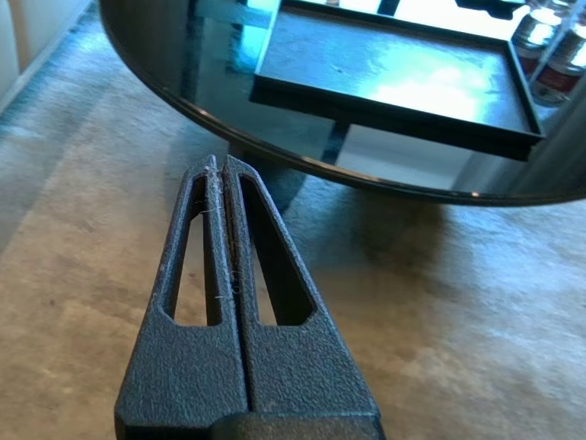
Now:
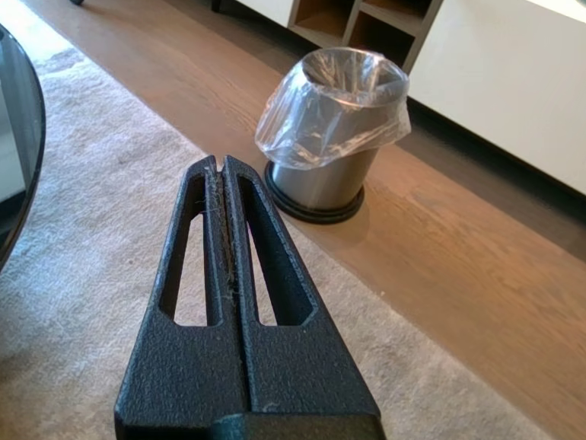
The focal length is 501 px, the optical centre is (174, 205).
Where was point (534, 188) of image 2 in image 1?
out of view
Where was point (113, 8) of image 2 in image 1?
hidden
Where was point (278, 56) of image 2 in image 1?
hidden
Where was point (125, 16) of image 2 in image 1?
hidden
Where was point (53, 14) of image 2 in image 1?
hidden
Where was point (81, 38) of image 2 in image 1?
hidden
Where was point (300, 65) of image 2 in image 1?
hidden
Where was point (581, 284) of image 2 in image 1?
out of view
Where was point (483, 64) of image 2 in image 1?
out of view
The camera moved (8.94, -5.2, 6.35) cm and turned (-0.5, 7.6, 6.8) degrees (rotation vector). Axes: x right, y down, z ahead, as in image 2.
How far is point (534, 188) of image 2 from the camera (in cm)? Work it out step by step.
In image 1: out of view, so can't triangulate
Estimated depth ≈ 117.9 cm
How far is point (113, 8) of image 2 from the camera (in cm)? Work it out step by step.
In image 1: hidden, so can't triangulate
Estimated depth ≈ 167.3 cm
